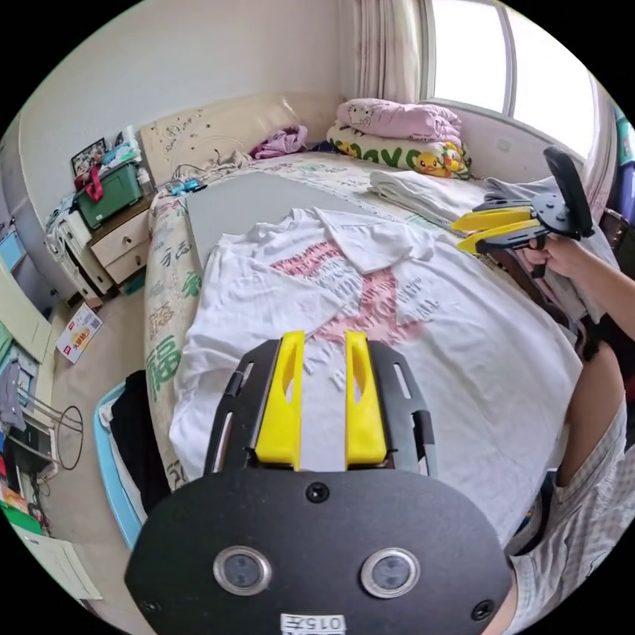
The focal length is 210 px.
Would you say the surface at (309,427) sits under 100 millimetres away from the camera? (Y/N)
N.
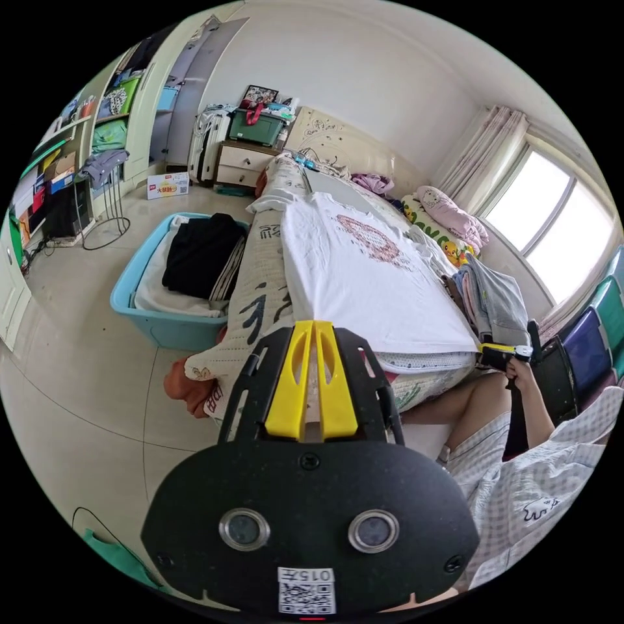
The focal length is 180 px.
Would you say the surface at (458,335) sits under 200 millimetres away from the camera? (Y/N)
N.
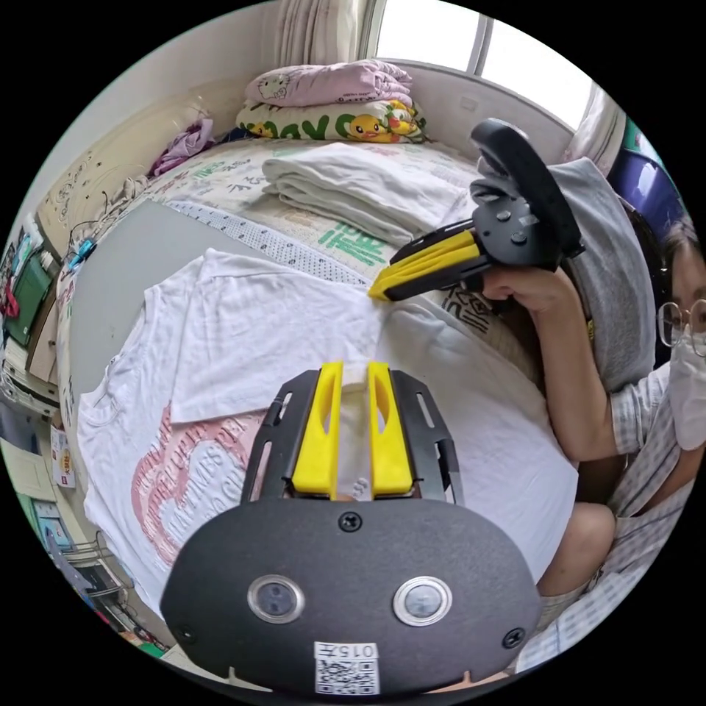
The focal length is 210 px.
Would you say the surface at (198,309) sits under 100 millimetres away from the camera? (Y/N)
N.
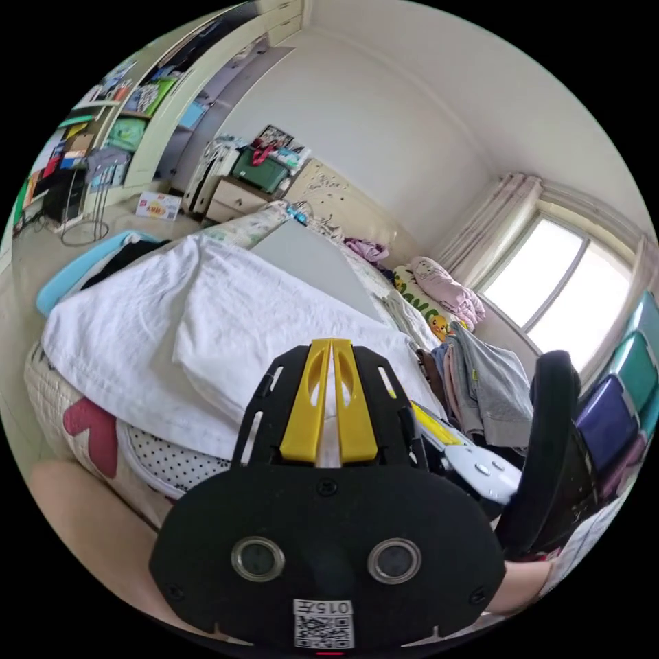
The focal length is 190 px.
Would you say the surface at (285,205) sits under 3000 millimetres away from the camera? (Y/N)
Y.
